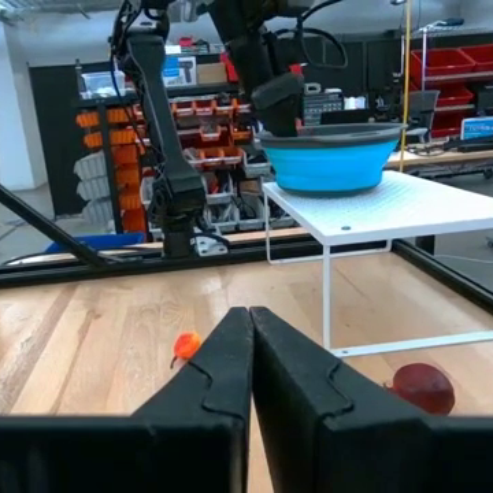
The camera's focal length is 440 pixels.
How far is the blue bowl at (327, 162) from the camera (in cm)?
53.9
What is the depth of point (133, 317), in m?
0.603
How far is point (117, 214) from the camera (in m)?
2.724
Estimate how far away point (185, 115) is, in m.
2.266
